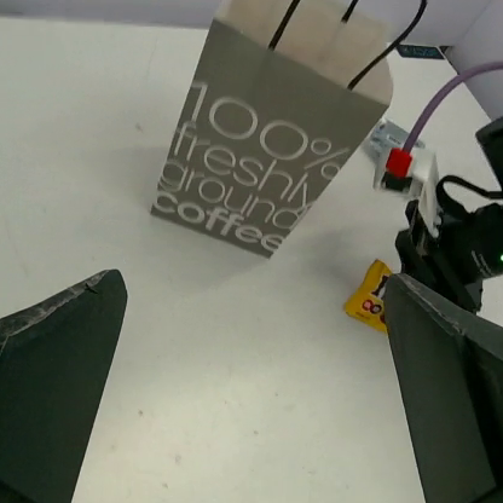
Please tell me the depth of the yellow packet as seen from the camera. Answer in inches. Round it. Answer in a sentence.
The estimated depth of the yellow packet from the camera is 18 in.
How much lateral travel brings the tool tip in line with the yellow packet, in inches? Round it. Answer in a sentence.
The lateral move that lines the hand up with the yellow packet is 4 in right.
